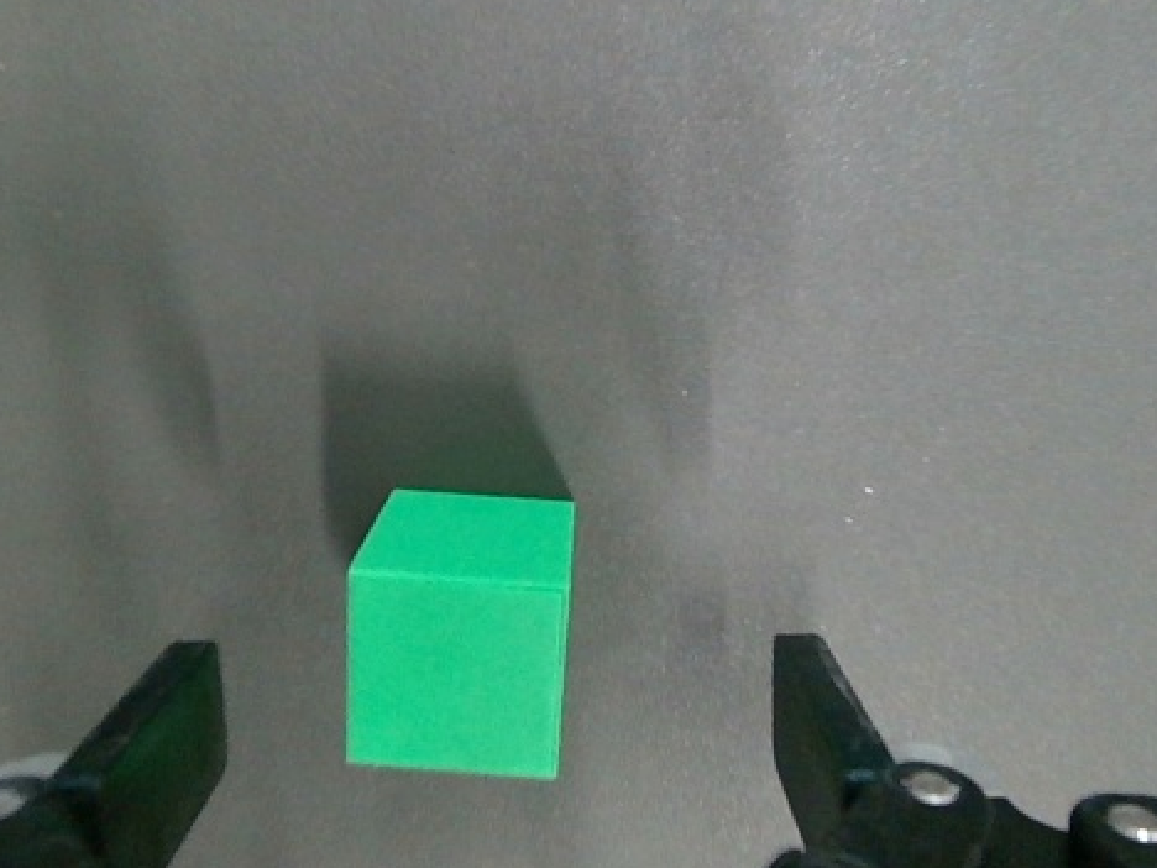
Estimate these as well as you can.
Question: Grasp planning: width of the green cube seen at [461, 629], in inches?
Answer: 1.4 in

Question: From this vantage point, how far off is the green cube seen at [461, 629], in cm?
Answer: 15.0 cm

